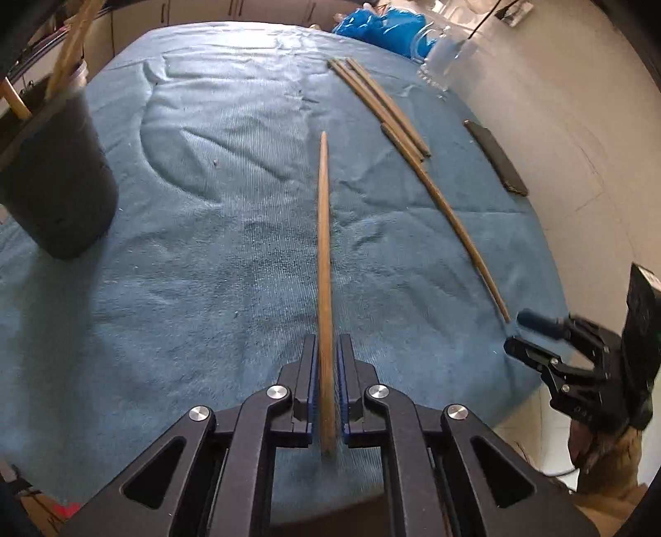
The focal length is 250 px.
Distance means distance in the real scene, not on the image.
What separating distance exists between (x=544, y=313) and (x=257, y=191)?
0.342 meters

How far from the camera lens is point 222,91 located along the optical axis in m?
0.191

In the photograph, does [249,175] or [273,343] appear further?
[249,175]

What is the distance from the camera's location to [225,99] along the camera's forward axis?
18.7cm

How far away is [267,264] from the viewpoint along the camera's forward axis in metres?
0.144

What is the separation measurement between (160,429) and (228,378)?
0.161ft

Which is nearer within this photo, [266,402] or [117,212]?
[266,402]

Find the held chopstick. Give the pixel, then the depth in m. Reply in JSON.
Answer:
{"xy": [323, 255], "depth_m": 0.149}

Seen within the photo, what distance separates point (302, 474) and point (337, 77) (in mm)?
407

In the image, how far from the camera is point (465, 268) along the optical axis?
0.199m

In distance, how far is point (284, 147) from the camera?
7.23 inches

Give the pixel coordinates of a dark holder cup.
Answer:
(58,173)

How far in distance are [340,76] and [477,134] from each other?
256 mm

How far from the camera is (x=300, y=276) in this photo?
148mm

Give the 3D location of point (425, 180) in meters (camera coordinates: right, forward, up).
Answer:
(0.094, 0.222, 0.093)

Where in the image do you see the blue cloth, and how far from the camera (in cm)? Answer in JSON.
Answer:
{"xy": [206, 214], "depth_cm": 14.3}

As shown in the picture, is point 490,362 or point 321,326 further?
point 490,362

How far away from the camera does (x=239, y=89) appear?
0.199 m

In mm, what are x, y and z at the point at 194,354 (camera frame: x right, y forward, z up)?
(-68, 112, -40)

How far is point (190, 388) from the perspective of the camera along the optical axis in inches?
4.10
